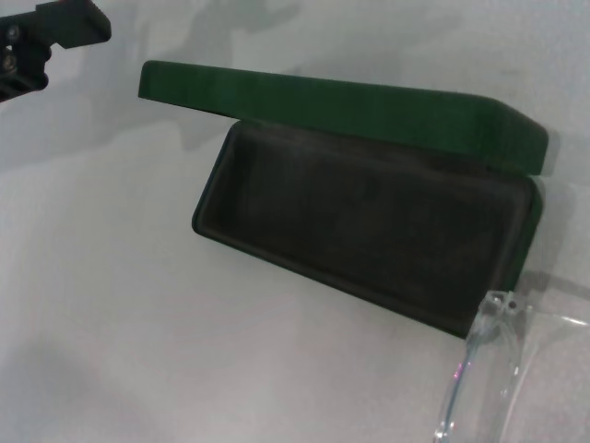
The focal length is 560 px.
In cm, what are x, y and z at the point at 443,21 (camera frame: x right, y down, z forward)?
(6.5, -9.2, 25.8)

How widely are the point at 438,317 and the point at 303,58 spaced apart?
159mm

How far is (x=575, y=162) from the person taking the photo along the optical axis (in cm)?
20.7

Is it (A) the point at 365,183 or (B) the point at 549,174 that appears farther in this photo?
(A) the point at 365,183

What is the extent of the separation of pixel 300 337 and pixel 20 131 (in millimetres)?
319

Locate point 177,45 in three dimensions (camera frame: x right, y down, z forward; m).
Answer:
(-0.080, -0.115, 0.363)

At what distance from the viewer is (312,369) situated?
243mm

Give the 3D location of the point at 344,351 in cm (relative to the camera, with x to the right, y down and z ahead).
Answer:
(1.8, 5.4, 23.7)

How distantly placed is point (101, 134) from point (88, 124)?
21 millimetres

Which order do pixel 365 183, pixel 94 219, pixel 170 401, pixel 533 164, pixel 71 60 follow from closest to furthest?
pixel 533 164 < pixel 365 183 < pixel 170 401 < pixel 94 219 < pixel 71 60

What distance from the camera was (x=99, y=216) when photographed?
1.173 ft

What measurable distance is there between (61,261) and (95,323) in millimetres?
61

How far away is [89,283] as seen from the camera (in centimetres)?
34.4

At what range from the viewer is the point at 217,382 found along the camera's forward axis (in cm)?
27.0

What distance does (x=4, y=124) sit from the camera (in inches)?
18.22

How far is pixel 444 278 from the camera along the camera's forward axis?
0.698 ft

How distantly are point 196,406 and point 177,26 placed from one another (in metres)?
0.241

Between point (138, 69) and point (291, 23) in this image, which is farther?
point (138, 69)

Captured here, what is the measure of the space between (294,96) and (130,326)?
18.8 centimetres

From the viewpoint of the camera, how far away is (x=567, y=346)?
0.190 metres

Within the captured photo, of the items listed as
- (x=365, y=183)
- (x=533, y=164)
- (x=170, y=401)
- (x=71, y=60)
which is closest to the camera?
(x=533, y=164)

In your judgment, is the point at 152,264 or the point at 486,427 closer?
the point at 486,427

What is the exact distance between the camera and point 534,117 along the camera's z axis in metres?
0.219
